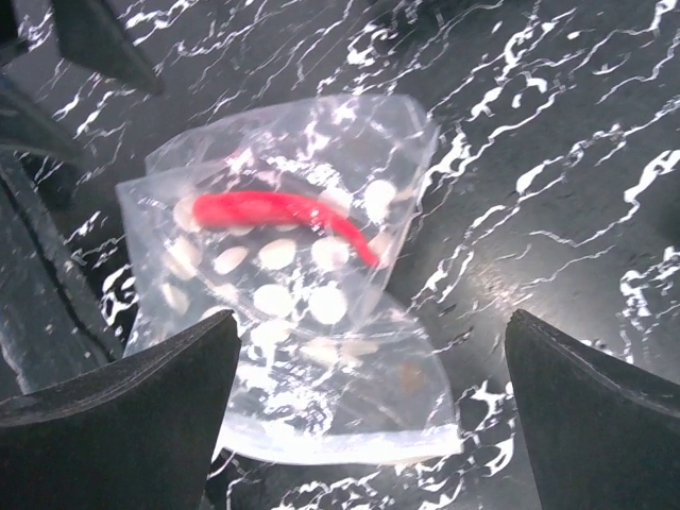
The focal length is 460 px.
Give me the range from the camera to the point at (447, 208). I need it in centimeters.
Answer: 34.4 centimeters
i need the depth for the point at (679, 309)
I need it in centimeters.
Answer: 27.9 centimeters
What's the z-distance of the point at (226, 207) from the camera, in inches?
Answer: 14.9 inches
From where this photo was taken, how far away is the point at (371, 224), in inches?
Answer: 14.2 inches
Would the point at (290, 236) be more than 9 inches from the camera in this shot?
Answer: yes
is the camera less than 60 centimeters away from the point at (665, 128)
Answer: yes
